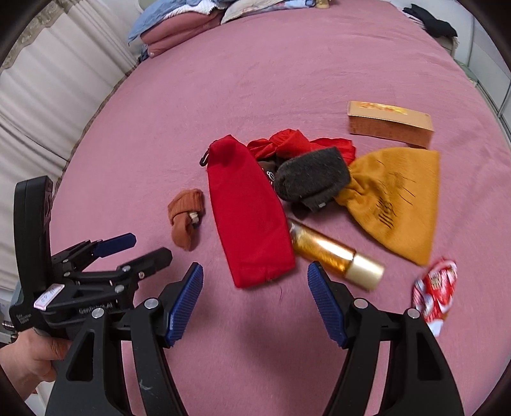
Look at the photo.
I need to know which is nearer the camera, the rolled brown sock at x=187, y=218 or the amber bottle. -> The amber bottle.
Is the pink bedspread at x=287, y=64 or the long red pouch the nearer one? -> The long red pouch.
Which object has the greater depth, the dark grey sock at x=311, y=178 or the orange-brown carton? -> I think the orange-brown carton.
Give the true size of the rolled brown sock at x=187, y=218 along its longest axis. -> I make the rolled brown sock at x=187, y=218 about 8.0 centimeters.
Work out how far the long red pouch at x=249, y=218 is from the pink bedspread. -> About 36.1 centimeters, straight-line.
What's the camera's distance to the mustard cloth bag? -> It's roughly 15.6 centimeters from the lens.
